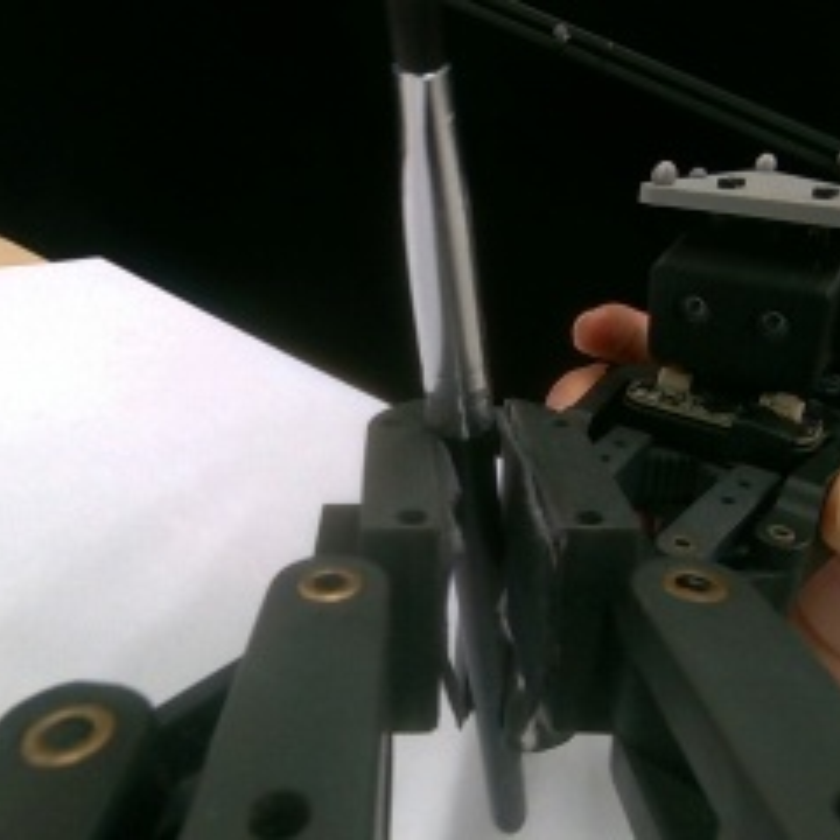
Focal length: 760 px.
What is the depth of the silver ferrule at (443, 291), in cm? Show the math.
True size ≈ 4.2 cm
Edge pixels: (417, 76), (462, 440)
Size in the image = √((462 - 417)² + (440 - 76)²) = 367 px
Distance = focal length · true size / size in the image = 760 · 4.2 / 367 = 8.7 cm
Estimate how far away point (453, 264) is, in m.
0.085
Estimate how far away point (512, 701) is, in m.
0.112
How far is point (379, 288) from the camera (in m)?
1.052
